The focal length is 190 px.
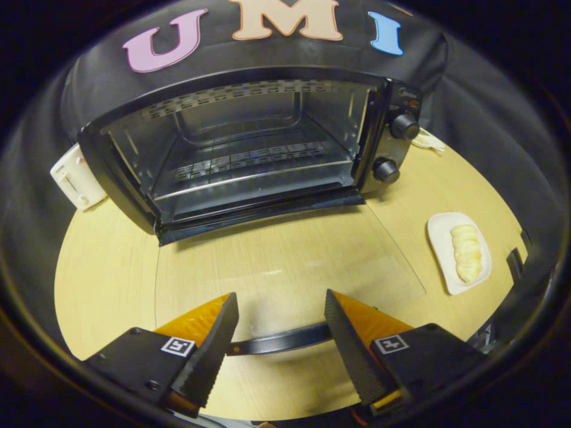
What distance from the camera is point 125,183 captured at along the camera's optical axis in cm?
14.0

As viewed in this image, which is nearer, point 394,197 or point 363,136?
point 363,136

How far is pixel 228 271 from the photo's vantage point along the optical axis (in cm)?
20.8

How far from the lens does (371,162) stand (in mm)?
206

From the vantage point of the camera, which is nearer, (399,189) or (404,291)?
(404,291)

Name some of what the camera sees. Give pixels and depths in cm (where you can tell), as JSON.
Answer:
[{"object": "black toaster oven", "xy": [252, 148]}, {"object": "white rounded plate", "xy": [439, 235], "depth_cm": 21.9}, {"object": "lowered glass door", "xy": [270, 262]}]

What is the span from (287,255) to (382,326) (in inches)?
5.89

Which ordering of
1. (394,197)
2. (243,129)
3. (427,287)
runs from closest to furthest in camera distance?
(427,287) < (394,197) < (243,129)

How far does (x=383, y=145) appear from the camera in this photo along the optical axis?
0.185m

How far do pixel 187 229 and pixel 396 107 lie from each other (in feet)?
0.904

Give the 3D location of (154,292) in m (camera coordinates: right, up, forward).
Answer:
(-0.166, -0.111, 0.186)

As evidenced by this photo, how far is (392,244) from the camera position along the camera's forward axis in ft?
0.727

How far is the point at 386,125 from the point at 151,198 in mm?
264

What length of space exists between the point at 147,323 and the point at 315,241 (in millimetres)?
248

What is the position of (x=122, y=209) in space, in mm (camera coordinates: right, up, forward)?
(-179, 8, 158)

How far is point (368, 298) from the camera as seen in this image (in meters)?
0.177

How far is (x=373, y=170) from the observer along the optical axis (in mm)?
217

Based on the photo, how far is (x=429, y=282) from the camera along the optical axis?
0.586 ft
